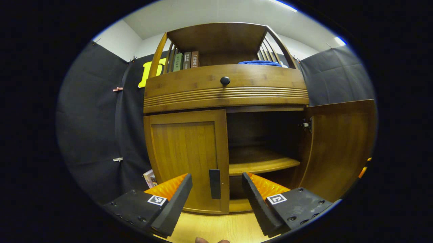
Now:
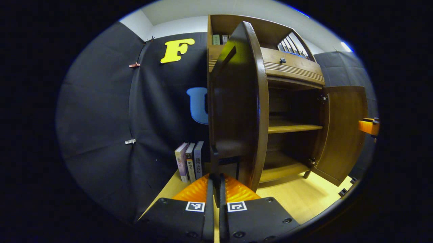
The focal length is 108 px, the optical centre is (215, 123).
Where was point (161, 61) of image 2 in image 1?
[138, 86]
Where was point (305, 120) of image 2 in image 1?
[283, 149]
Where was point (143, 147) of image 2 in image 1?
[130, 165]
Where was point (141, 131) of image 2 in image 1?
[126, 151]
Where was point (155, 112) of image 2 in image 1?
[136, 135]
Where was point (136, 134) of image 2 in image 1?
[122, 153]
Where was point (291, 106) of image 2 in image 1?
[271, 128]
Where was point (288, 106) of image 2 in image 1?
[268, 128]
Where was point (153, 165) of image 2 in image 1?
[139, 181]
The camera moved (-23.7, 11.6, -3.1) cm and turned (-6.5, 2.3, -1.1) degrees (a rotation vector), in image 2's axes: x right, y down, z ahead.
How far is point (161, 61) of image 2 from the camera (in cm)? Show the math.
Match in image 1: (138, 86)
Lens distortion: too large to triangulate
Estimated depth ≈ 67.5 cm
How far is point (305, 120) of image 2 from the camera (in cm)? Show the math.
Match in image 1: (283, 149)
Lens distortion: too large to triangulate
Estimated depth ≈ 48.5 cm
